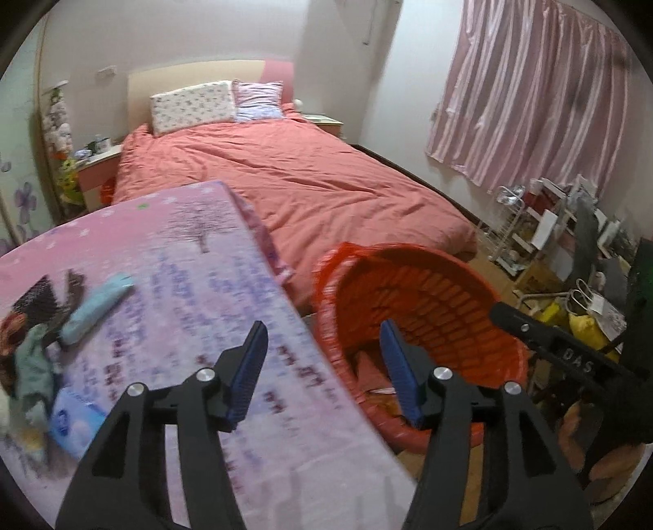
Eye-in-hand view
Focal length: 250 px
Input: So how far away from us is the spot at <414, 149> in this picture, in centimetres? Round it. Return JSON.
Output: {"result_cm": 235}
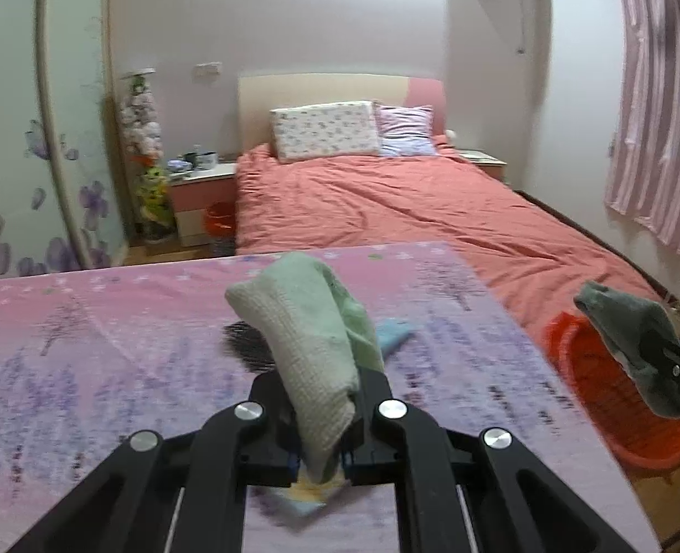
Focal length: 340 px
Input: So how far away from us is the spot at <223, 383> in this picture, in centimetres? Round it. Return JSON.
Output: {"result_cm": 32}
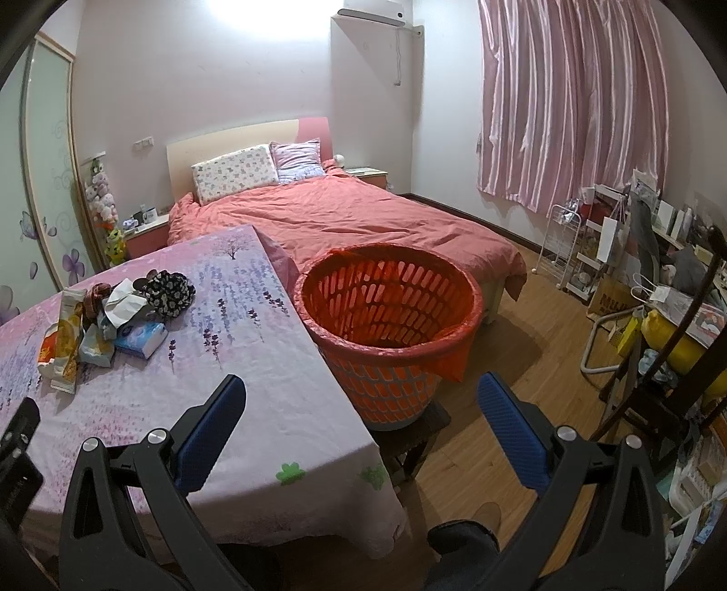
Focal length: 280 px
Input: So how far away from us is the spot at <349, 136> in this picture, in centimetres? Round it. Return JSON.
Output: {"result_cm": 248}
